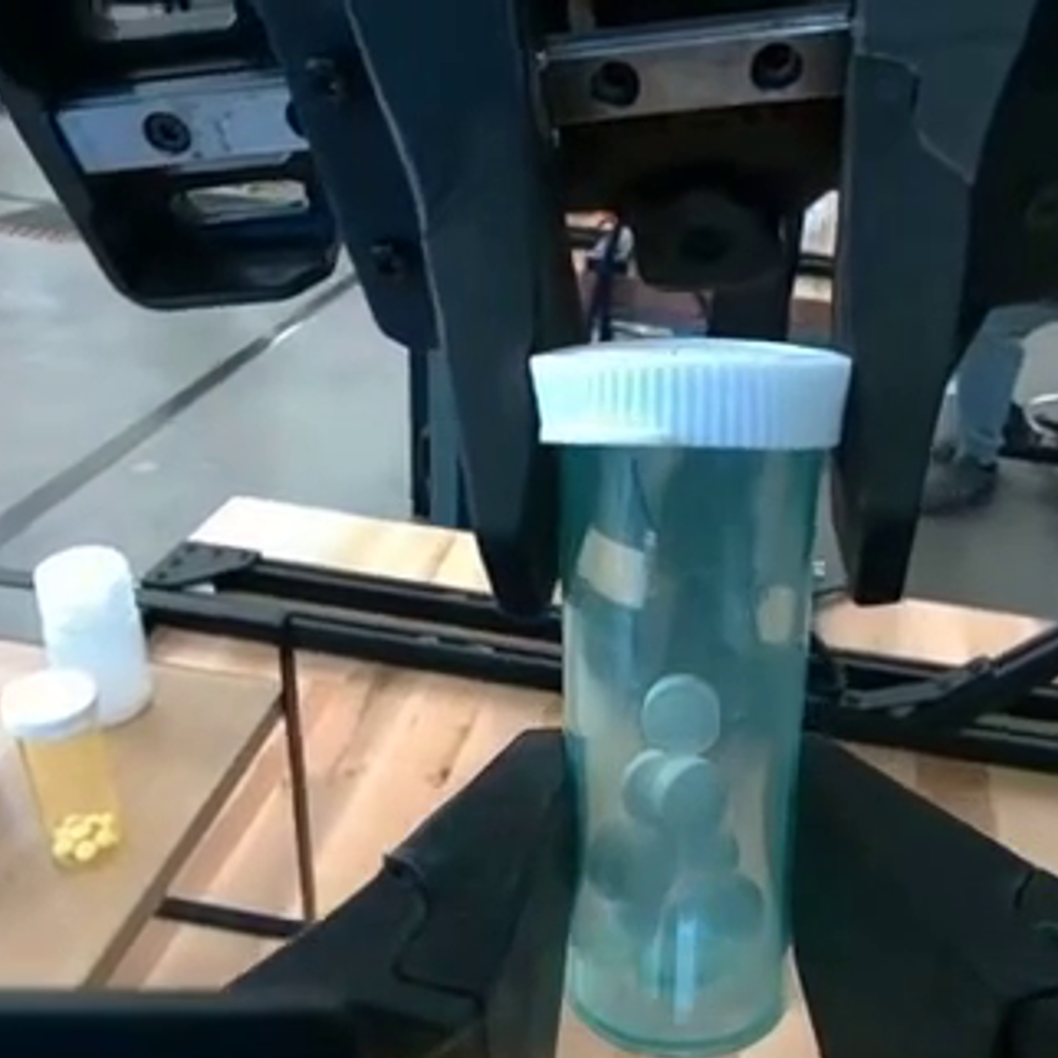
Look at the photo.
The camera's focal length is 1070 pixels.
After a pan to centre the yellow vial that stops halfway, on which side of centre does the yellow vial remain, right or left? left
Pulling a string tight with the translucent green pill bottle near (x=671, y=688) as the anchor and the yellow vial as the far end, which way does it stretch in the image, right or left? left
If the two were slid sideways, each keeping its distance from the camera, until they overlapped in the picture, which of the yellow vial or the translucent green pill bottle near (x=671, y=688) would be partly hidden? the yellow vial
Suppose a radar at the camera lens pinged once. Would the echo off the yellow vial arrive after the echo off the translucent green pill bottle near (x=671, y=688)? yes
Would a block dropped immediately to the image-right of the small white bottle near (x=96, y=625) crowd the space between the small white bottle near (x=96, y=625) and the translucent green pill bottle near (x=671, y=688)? yes
